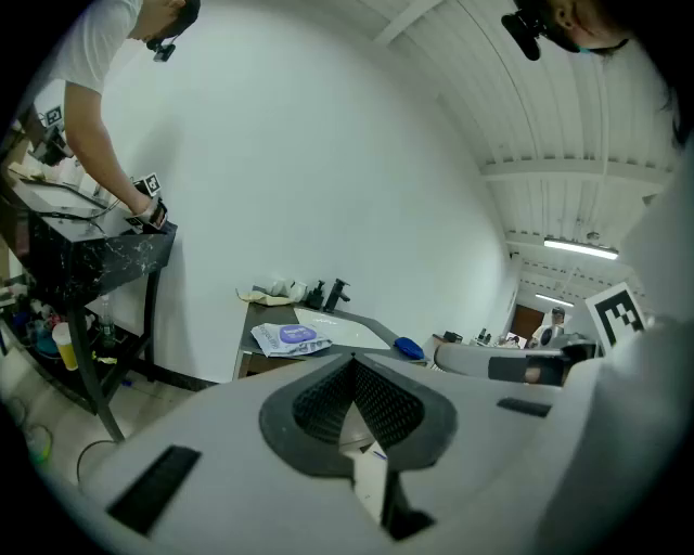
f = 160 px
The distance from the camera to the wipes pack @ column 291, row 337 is 14.9 inches.
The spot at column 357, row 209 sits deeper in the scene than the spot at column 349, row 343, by 9.9 inches.
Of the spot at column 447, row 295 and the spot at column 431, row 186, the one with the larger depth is the spot at column 447, row 295.
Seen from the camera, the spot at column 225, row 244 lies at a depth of 23.7 inches.
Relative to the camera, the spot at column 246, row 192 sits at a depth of 23.6 inches.
